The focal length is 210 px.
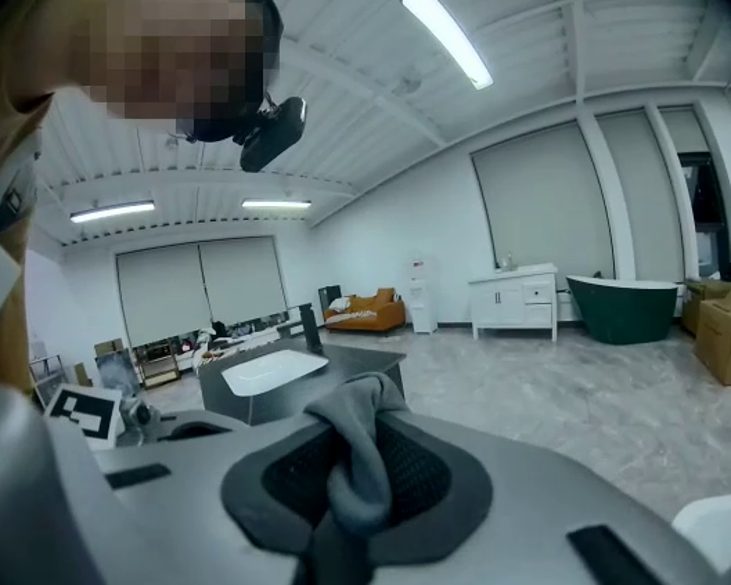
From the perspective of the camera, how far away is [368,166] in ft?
10.554

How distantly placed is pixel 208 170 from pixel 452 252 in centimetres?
357.5

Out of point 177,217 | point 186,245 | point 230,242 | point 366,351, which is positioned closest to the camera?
point 366,351

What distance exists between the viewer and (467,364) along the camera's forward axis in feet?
6.101

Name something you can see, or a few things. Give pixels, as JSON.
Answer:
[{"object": "cloth", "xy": [353, 469]}]

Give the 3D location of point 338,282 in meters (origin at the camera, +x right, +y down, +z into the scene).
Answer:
(-0.650, -0.239, 5.001)

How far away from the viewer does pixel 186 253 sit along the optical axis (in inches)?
138.91

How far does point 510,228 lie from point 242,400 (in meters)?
3.190

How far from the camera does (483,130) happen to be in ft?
7.015

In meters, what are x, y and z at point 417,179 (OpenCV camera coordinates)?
(0.836, -1.849, 3.148)

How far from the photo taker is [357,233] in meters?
4.266

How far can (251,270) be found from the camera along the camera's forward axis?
4410 mm

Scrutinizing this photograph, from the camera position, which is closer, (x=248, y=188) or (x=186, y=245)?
(x=248, y=188)

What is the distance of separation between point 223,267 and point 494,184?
5154mm

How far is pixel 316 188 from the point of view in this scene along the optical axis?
330.0 cm

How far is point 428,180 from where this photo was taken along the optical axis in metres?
3.032

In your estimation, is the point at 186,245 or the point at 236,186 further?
the point at 186,245

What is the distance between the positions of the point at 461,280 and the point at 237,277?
443.9cm
